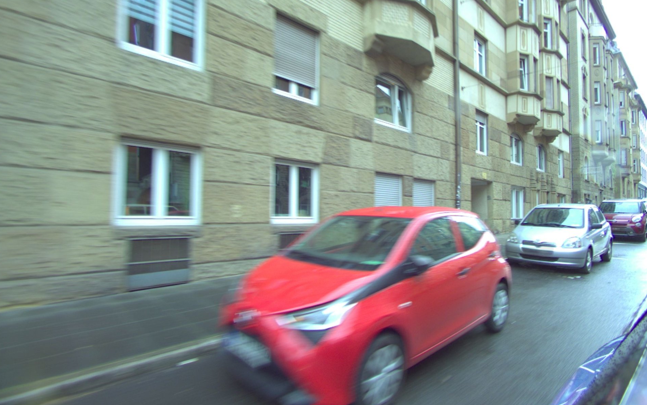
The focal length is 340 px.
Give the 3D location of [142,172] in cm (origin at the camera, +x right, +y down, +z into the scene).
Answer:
(-530, -85, 983)

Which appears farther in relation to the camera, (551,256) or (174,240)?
(551,256)

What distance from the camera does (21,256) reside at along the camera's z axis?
4.50 metres

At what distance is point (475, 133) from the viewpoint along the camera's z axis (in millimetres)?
13748

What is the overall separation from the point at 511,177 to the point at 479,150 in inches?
119

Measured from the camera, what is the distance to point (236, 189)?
261 inches

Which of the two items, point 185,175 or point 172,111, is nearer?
point 172,111

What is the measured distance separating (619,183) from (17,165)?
169 feet

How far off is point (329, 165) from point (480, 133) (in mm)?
9126

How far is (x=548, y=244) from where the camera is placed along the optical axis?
297 inches

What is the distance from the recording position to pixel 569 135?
23.4 metres

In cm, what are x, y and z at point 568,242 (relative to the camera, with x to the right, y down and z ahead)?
(532, 83, 743)

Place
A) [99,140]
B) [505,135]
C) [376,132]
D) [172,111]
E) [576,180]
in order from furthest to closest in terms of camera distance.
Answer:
[576,180] > [505,135] > [376,132] > [172,111] > [99,140]

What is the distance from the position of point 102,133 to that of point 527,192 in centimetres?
1885

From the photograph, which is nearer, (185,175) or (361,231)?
(361,231)

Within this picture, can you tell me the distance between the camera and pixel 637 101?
150 feet

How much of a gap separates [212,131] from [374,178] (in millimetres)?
4742

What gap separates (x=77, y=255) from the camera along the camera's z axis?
4.92 metres

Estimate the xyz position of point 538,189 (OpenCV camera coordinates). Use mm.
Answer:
(11401, -654, 18105)

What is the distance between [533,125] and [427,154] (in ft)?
32.9

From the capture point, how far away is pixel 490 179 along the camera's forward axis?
1510 cm

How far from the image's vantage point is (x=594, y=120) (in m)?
28.9

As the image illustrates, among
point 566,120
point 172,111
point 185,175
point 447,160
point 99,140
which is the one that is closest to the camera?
point 99,140
